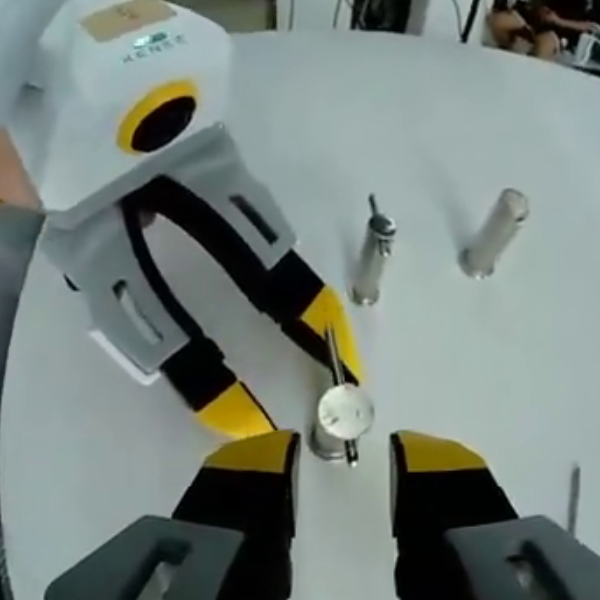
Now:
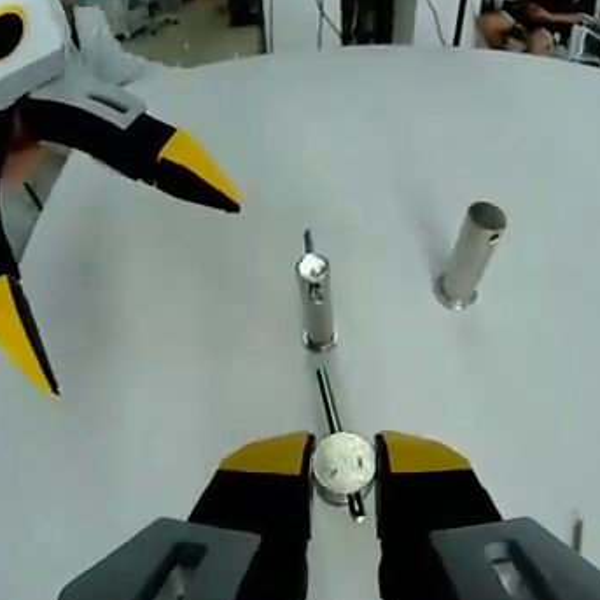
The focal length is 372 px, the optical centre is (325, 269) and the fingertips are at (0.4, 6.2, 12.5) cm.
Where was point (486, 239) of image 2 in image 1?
[511, 221]
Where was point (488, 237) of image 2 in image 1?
[514, 219]
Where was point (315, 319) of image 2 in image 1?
[363, 273]
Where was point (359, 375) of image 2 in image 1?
[394, 328]
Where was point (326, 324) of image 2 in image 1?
[373, 279]
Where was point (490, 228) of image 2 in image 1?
[516, 212]
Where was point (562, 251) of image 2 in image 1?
[566, 241]
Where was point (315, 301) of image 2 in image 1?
[378, 256]
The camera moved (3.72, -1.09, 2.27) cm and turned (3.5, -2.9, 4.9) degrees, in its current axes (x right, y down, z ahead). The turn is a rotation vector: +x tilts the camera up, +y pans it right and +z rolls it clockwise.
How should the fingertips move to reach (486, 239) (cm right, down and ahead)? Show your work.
Same point in image 1: (511, 221)
Lens distortion: too large to triangulate
Depth by eye ≈ 16.1 cm
Right of the camera ≈ 7.4 cm
Down from the camera ≈ -1.4 cm
From the fingertips = (right, down, depth) - fingertips = (7.4, -1.4, 16.1) - (0.4, 6.2, 12.5) = (7.0, -7.6, 3.6) cm
Would the fingertips close on that exact spot? no
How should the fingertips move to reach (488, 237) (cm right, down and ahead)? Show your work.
Same point in image 1: (514, 219)
Lens distortion: too large to triangulate
Depth by eye ≈ 15.9 cm
Right of the camera ≈ 7.5 cm
Down from the camera ≈ -1.5 cm
From the fingertips = (right, down, depth) - fingertips = (7.5, -1.5, 15.9) - (0.4, 6.2, 12.5) = (7.1, -7.7, 3.4) cm
Would the fingertips close on that exact spot? no
